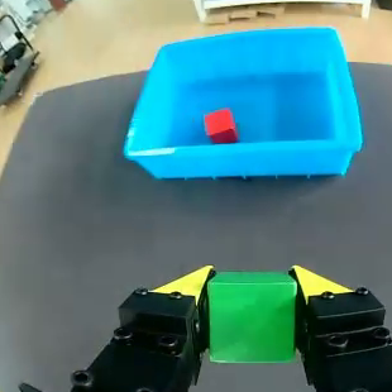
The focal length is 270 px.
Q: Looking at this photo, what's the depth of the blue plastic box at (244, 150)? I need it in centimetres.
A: 22.0 centimetres
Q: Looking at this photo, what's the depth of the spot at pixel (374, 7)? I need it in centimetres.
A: 115.0 centimetres
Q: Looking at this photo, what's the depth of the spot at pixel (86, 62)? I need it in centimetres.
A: 187.7 centimetres
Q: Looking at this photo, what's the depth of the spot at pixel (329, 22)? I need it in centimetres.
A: 122.2 centimetres
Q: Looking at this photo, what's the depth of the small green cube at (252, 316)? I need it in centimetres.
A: 8.8 centimetres
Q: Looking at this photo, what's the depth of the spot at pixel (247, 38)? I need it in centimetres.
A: 27.1 centimetres
